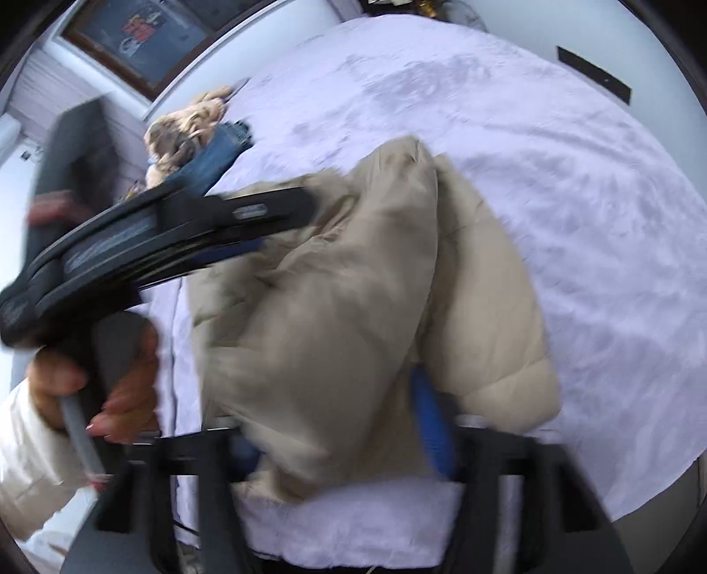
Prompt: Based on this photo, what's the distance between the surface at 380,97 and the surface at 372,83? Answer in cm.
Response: 9.8 cm

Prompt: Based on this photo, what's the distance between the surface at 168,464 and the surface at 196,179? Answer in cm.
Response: 82.8 cm

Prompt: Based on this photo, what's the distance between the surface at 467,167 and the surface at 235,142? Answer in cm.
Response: 62.7 cm

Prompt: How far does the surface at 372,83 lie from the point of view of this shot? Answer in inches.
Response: 18.7 in

